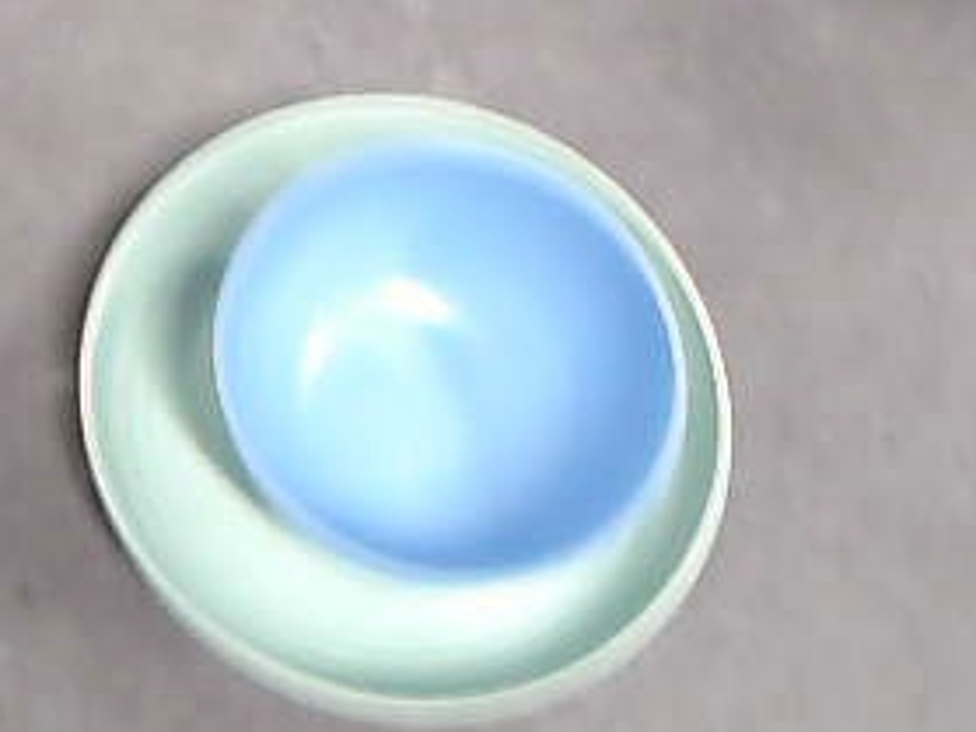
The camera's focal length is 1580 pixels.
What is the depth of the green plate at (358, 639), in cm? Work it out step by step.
Actual size ≈ 20.7 cm
Edges: (82, 409), (729, 409)
Apparent size = 729 - 82 = 647 px
Distance = focal length * actual size / apparent size = 1580 * 20.7 / 647 = 50.6 cm
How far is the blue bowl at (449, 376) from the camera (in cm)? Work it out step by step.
Actual size ≈ 12.9 cm
Edges: (449, 141), (449, 576)
Apparent size = 576 - 141 = 435 px
Distance = focal length * actual size / apparent size = 1580 * 12.9 / 435 = 46.9 cm
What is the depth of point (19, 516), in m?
0.48
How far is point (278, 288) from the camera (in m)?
0.48
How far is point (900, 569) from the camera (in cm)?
51.1
